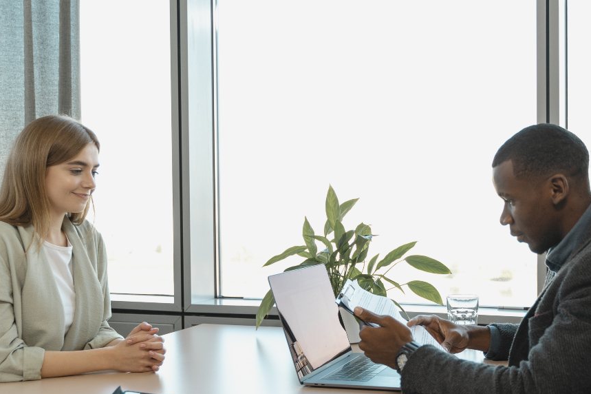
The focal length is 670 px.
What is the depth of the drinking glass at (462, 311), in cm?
192.2
